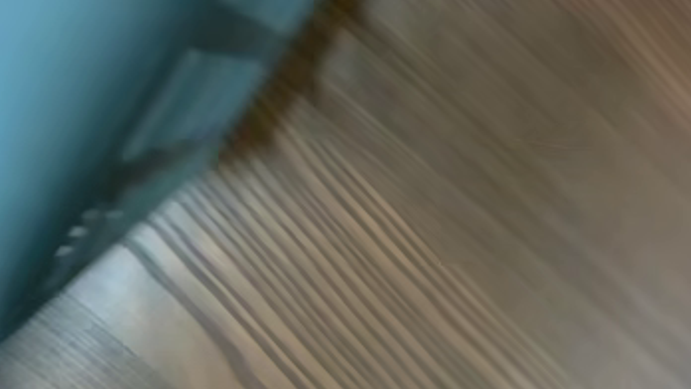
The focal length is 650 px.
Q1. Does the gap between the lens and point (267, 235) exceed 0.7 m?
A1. No.

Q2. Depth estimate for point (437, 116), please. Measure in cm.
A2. 30.8 cm.

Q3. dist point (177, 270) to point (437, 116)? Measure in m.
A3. 0.152 m.

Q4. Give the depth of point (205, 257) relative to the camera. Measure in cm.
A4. 32.7 cm.

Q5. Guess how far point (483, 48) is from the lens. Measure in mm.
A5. 303 mm.

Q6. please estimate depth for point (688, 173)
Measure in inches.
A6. 11.9 in.

